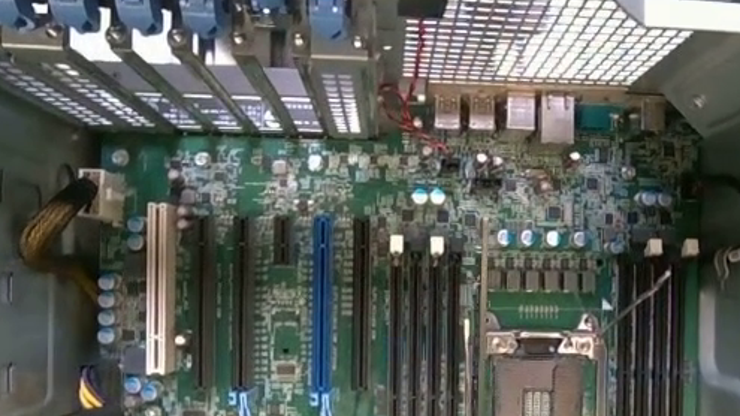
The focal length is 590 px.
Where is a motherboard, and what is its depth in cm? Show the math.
Location: (332, 317)
Edges: (121, 367), (694, 335)
Apparent size = √((694 - 121)² + (367 - 335)²) = 574 px
Actual size ≈ 30.7 cm
Distance = focal length · actual size / apparent size = 590 · 30.7 / 574 = 31.6 cm
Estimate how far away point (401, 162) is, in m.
0.32
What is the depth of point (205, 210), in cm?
30.8
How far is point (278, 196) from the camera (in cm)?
31.1
